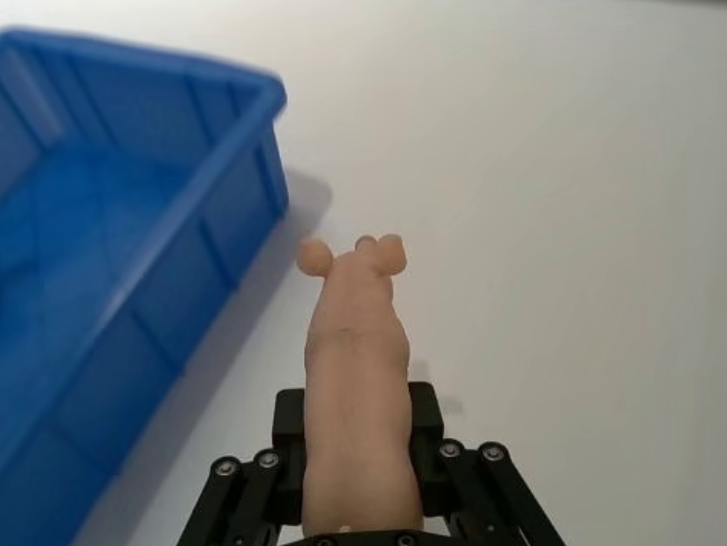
From the camera, the plain white tabletop @ 586,162 is more distant than the small pale peach-pink toy doll @ 354,331 by 6 in.
In this image, the depth of the rectangular bright blue plastic bin @ 251,162 is roughly 10 in.
The distance separating the small pale peach-pink toy doll @ 354,331 and the plain white tabletop @ 586,162 is roughly 8 in.
The segment joining the point at 275,320 and the rectangular bright blue plastic bin @ 251,162 has a length of 3 in.
